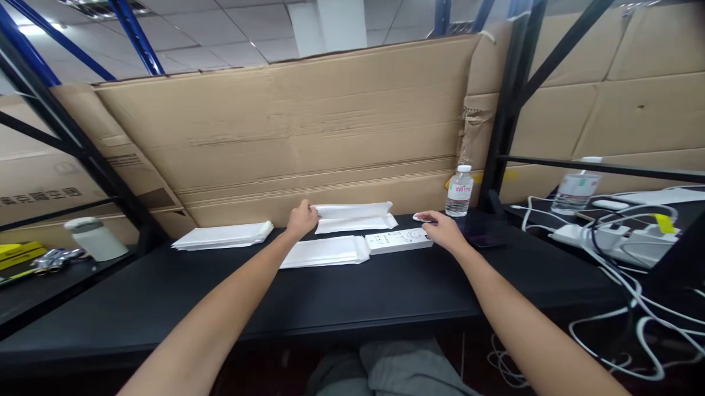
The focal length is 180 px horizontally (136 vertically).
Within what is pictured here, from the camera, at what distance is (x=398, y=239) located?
0.45 m

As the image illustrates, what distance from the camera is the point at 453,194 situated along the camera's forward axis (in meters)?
0.56

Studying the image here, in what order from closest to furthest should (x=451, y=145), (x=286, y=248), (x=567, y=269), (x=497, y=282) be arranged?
(x=497, y=282), (x=286, y=248), (x=567, y=269), (x=451, y=145)

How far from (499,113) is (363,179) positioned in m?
0.44

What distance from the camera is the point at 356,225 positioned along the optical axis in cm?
57.3

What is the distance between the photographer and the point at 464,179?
0.53 m

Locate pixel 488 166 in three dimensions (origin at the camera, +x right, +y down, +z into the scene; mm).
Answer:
(426, -129, 569)

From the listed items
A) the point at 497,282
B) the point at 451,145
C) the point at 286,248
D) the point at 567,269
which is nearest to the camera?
the point at 497,282

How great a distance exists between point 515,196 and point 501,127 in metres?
0.34

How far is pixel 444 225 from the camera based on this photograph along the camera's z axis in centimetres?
38.0

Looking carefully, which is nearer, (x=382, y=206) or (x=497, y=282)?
(x=497, y=282)

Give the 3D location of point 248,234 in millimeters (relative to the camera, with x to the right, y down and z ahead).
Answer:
(-316, 146, 537)

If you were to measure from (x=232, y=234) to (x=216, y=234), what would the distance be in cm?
5.1

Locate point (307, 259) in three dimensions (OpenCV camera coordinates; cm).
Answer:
(-10.5, 18.8, 42.0)

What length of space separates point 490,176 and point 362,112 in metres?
0.48

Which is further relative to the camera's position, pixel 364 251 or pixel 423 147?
pixel 423 147

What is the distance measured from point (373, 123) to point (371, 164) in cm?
15.6

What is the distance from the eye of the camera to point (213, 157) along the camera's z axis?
523mm

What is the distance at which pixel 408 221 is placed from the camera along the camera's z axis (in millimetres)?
589

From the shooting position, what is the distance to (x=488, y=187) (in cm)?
60.1

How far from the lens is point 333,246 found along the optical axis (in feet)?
1.49

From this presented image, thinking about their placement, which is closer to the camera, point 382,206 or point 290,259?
point 290,259

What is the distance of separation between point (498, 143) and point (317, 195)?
58.7 cm
